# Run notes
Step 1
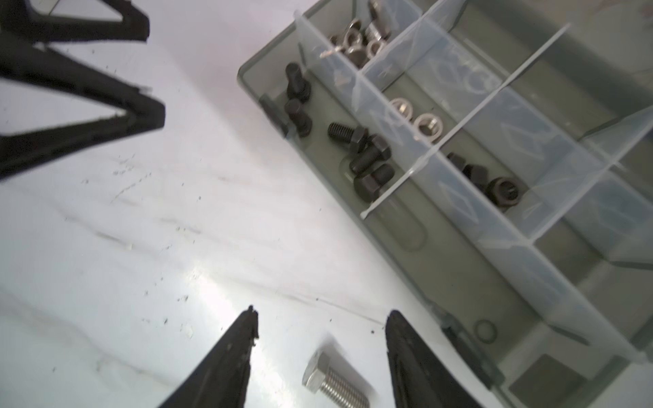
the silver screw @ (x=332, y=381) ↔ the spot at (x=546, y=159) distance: 21.0 cm
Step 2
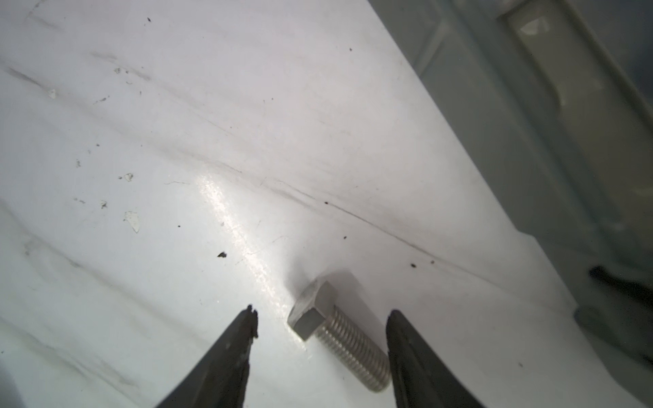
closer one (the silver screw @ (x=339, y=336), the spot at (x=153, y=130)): The silver screw @ (x=339, y=336)
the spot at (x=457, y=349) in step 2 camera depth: 10.6 cm
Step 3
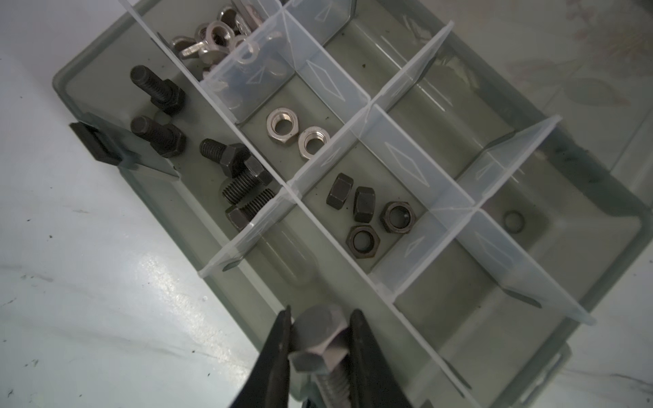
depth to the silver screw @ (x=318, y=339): 7.4 cm
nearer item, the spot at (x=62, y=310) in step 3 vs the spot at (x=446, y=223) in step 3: The spot at (x=446, y=223) in step 3
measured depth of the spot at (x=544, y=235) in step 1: 18.1 cm
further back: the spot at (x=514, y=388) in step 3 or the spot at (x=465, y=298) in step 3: The spot at (x=465, y=298) in step 3
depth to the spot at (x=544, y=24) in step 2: 9.5 cm
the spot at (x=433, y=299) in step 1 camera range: 18.1 cm
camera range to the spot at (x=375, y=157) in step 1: 19.0 cm
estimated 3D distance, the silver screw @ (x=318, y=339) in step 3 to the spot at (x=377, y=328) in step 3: 10.6 cm
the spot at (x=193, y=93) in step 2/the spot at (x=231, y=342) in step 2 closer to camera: The spot at (x=231, y=342) in step 2
